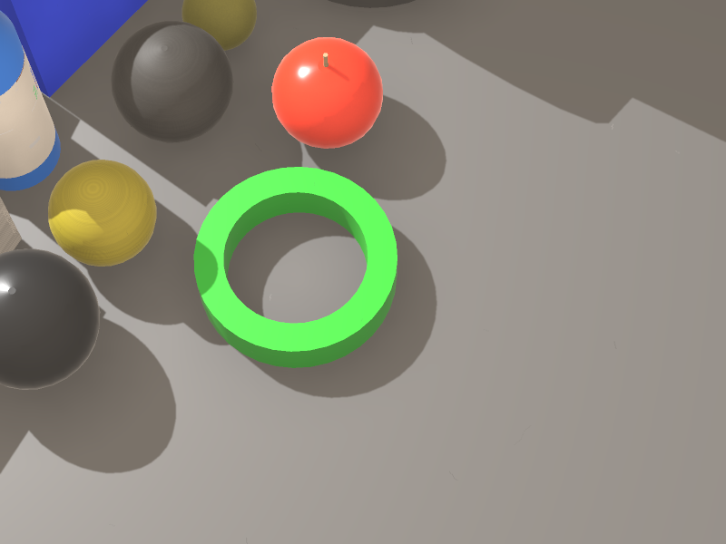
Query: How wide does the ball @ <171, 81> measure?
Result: roughly 0.065 metres
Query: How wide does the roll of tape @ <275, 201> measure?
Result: roughly 0.106 metres
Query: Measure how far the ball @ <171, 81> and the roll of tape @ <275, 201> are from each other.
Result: roughly 0.085 metres
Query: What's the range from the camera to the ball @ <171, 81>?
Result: roughly 0.744 metres
